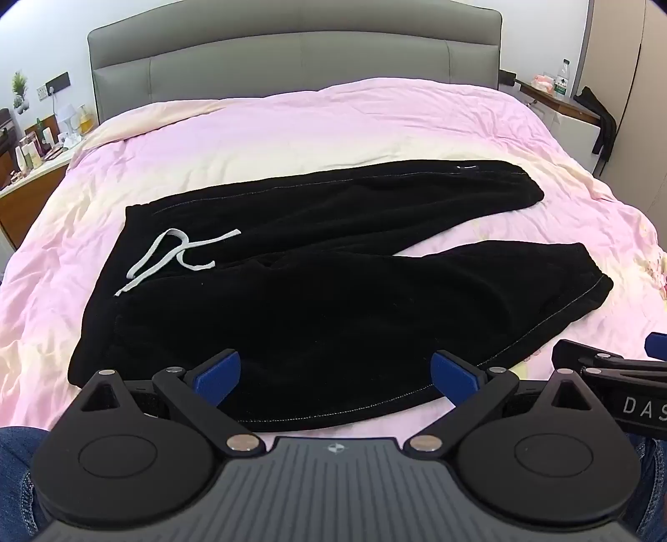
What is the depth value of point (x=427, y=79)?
roughly 1.044 m
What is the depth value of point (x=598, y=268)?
roughly 0.462 m
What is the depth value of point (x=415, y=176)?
roughly 0.622 m
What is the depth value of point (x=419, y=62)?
roughly 1.001 m
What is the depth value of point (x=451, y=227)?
roughly 0.531 m
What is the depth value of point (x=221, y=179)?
roughly 0.613 m
